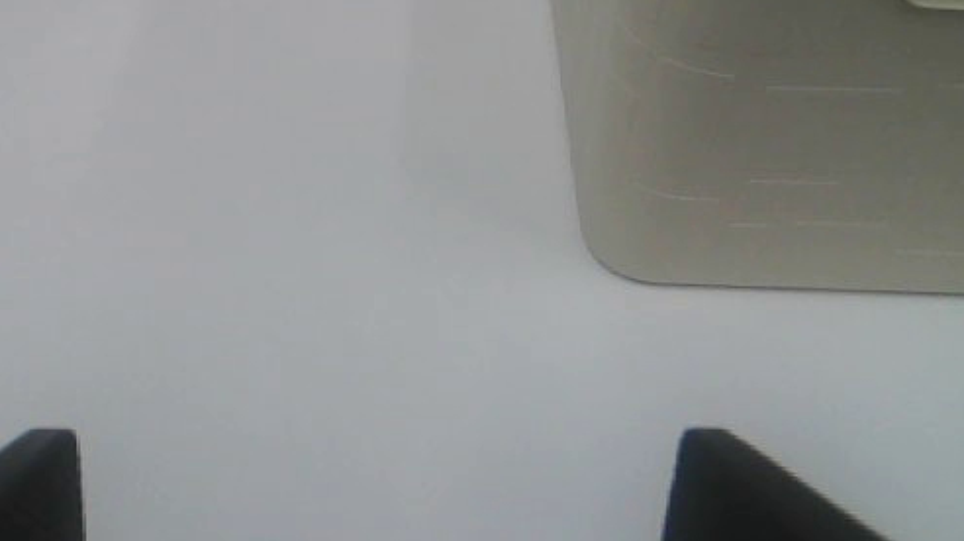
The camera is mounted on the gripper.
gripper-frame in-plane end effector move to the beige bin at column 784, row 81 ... right by 5.8 inches, up by 0.1 inches
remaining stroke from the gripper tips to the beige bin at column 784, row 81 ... 9.3 inches
